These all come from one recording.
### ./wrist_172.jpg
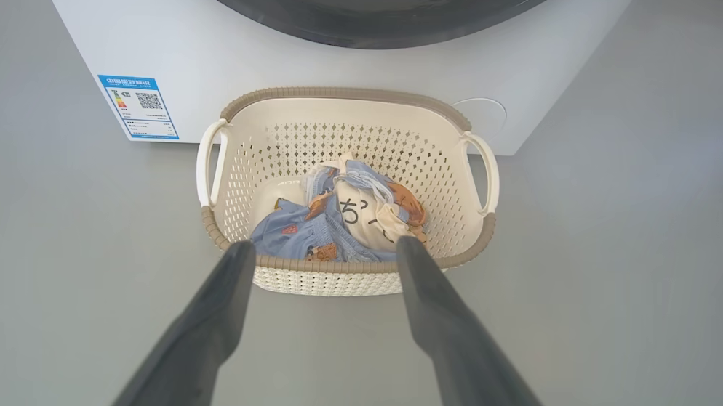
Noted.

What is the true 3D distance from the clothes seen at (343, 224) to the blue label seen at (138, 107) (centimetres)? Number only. 29.1
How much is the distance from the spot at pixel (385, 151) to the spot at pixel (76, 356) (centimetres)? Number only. 42.4
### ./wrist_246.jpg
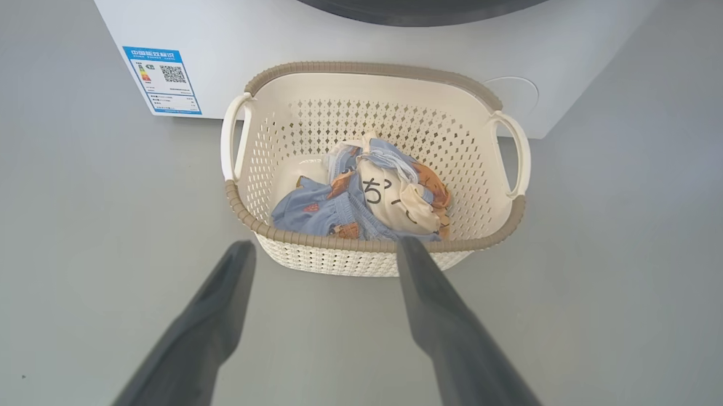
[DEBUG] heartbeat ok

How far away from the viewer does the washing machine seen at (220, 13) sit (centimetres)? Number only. 33.9
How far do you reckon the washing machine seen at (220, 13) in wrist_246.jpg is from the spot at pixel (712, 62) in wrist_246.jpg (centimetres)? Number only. 94.1
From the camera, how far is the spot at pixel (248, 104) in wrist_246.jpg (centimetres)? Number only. 36.0
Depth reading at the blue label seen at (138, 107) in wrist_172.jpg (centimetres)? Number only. 41.4
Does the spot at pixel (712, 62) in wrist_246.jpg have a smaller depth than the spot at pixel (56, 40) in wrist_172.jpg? No.
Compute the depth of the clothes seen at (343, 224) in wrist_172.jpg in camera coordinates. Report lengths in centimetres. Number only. 42.1
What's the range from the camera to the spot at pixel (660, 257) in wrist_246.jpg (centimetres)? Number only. 48.8
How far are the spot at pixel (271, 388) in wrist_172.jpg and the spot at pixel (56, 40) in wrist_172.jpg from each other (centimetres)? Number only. 71.1
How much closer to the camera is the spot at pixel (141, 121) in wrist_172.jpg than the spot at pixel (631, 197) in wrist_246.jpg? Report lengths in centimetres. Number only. 9.6
